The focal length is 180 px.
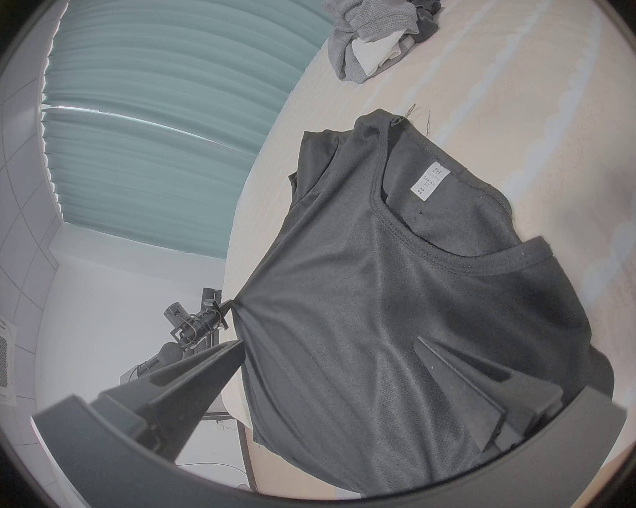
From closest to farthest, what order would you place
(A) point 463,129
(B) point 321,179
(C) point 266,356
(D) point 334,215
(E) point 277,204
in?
(A) point 463,129
(D) point 334,215
(B) point 321,179
(C) point 266,356
(E) point 277,204

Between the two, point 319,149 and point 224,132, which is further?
point 224,132

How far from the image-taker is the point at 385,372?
0.126 metres

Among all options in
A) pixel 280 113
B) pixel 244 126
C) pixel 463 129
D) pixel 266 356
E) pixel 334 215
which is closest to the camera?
pixel 463 129

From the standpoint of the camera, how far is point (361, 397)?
0.136 meters

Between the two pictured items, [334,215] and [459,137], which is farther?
[334,215]

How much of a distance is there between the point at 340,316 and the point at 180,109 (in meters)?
1.737

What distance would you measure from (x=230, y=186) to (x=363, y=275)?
6.019 feet

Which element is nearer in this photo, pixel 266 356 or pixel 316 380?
pixel 316 380

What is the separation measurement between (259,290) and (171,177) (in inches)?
69.48

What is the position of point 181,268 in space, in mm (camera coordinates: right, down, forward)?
(-1785, 202, 2081)

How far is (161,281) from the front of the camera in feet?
6.147

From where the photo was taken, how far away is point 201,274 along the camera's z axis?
2224mm

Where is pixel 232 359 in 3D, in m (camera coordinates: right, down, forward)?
(-0.043, 0.053, 0.081)

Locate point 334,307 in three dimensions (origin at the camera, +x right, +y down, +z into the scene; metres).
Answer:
(0.018, 0.059, 0.197)

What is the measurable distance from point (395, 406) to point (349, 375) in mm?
53

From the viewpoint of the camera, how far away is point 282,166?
0.511 meters

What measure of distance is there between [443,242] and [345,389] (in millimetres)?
156

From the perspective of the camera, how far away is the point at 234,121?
115.1cm

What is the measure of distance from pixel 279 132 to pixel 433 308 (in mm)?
905

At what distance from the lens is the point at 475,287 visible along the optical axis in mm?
91

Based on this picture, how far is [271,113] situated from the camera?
116.1 centimetres

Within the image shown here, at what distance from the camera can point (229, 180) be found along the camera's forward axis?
1.571m
